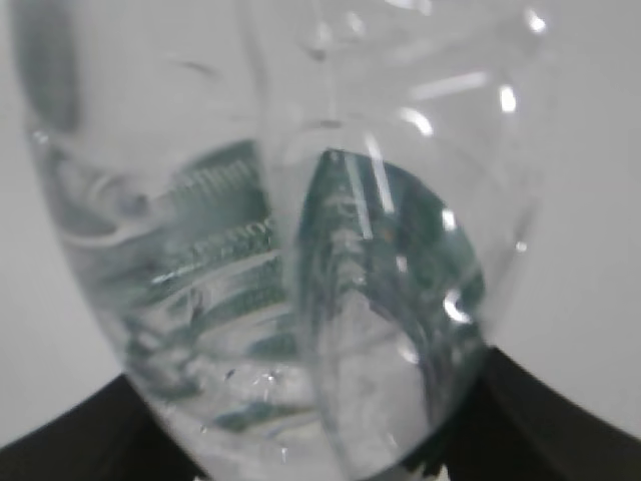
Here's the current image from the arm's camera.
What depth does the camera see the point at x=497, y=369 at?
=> Roughly 3.5 inches from the viewpoint.
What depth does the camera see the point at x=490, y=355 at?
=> Roughly 3.6 inches from the viewpoint.
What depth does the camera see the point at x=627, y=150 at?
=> Roughly 10.2 inches from the viewpoint.
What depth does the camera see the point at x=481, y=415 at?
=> Roughly 3.3 inches from the viewpoint.
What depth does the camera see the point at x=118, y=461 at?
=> Roughly 2.5 inches from the viewpoint.
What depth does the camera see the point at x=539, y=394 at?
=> Roughly 3.2 inches from the viewpoint.
